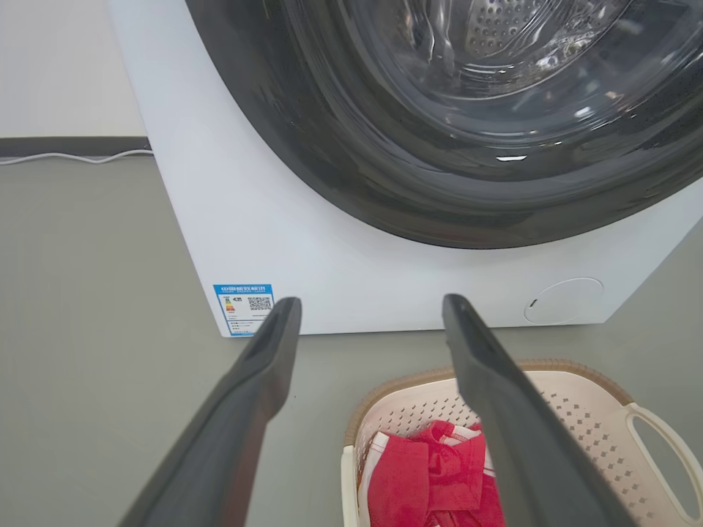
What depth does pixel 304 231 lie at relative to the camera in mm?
356

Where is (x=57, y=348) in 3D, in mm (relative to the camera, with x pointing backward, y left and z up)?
(-439, 356, -103)

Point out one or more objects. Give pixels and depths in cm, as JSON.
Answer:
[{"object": "washer", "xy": [349, 271], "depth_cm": 39.2}, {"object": "laundry basket", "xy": [584, 416], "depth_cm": 34.3}]

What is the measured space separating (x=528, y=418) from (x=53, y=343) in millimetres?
553

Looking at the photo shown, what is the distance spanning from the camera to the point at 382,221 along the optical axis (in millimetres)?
324

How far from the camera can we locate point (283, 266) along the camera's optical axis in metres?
0.39

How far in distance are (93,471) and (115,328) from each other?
0.583 ft

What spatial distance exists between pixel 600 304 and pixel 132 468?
590 millimetres

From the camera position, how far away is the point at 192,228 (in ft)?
1.14

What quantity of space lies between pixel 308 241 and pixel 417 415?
0.21 m

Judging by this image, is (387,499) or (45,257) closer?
(387,499)

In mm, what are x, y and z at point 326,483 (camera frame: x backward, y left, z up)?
(-368, 27, -234)

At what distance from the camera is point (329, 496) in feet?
1.18

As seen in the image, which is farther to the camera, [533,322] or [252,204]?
[533,322]

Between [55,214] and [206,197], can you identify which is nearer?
[206,197]

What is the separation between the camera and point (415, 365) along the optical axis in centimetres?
48.2

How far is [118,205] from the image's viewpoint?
0.64 meters

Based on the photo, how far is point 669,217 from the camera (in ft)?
1.19
